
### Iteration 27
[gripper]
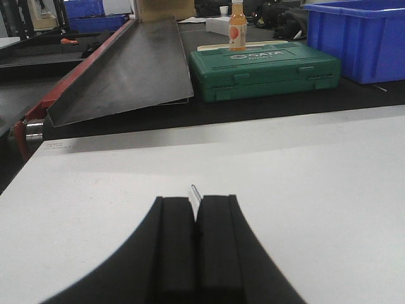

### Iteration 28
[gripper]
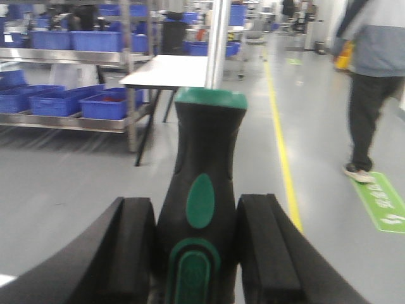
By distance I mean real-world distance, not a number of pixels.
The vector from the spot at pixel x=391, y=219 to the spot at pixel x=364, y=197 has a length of 24 cm.
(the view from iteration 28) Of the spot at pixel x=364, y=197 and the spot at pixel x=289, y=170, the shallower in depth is the spot at pixel x=364, y=197.
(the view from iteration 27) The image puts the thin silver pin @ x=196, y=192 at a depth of 49 cm.
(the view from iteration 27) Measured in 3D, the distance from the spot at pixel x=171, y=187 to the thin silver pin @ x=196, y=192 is 5 cm.
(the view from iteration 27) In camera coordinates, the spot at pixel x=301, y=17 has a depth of 141 cm.
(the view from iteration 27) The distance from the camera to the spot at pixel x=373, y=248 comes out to 37 cm.
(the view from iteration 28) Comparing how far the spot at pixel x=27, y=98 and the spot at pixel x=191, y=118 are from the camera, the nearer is the spot at pixel x=191, y=118.
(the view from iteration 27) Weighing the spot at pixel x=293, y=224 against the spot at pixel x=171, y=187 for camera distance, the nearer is the spot at pixel x=293, y=224.
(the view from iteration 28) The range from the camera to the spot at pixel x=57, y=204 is 201 cm.
